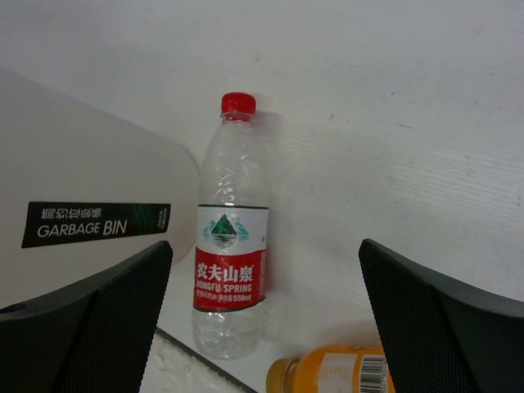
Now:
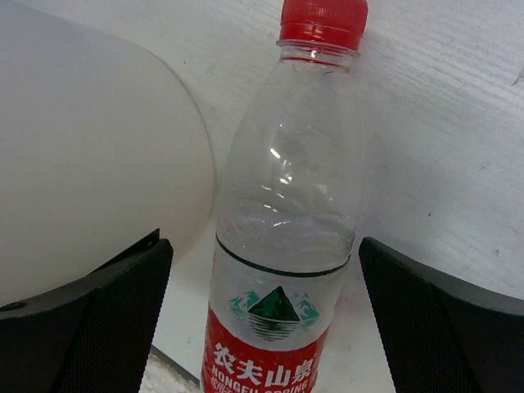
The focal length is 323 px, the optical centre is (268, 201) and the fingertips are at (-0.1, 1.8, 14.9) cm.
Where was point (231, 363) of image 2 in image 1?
[205, 271]
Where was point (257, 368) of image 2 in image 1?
[218, 268]
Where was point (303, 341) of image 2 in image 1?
[241, 250]
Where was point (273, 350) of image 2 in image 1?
[225, 255]
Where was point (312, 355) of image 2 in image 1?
[250, 264]
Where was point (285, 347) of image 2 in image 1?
[231, 252]
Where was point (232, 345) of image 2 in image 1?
[205, 258]
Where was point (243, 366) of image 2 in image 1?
[211, 269]
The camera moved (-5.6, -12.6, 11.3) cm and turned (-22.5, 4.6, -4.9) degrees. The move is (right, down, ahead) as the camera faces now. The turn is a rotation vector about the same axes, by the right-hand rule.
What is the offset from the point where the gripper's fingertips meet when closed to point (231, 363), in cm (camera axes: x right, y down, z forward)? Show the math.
In image 1: (205, 271)
Lens distortion: small
Without the rotation = (205, 271) rotated by (22.5, -4.6, 4.9) degrees = (177, 136)
Disparity in y = 136 - 363 = -227 px
Pixels from centre = 136 - 201 = -65 px
Depth = (focal length · move down - pixels from centre · move ahead) / disparity = (323 · (-12.6) - (-65) · 11.3) / (-227) = (-4069.8 - (-734.5)) / (-227) = -3335.3 / (-227) = 14.7 cm
Right of the camera = (x - centre x) · depth / focal length = (231 - 268) · 14.7 / 323 = -1.7 cm
Down from the camera = (y - centre y) · depth / focal length = (363 - 201) · 14.7 / 323 = 7.4 cm
Offset = (right, down, depth) - fingertips = (-1.7, 7.4, 14.7) - (-0.1, 1.8, 14.9) = (-1.6, 5.6, -0.2) cm
If I closed now, would that point be between the fingertips? no
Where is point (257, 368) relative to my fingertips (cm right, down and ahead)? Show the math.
In image 1: (218, 268)
Lens distortion: small
Without the rotation = (218, 268) rotated by (22.5, -4.6, 4.9) degrees = (191, 134)
Disparity in y = 134 - 368 = -234 px
Pixels from centre = 134 - 201 = -67 px
Depth = (focal length · move down - pixels from centre · move ahead) / disparity = (323 · (-12.6) - (-67) · 11.3) / (-234) = (-4069.8 - (-757.1)) / (-234) = -3312.7 / (-234) = 14.2 cm
Right of the camera = (x - centre x) · depth / focal length = (257 - 268) · 14.2 / 323 = -0.5 cm
Down from the camera = (y - centre y) · depth / focal length = (368 - 201) · 14.2 / 323 = 7.3 cm
Offset = (right, down, depth) - fingertips = (-0.5, 7.3, 14.2) - (-0.1, 1.8, 14.9) = (-0.4, 5.5, -0.7) cm
If I closed now, would that point be between the fingertips? no
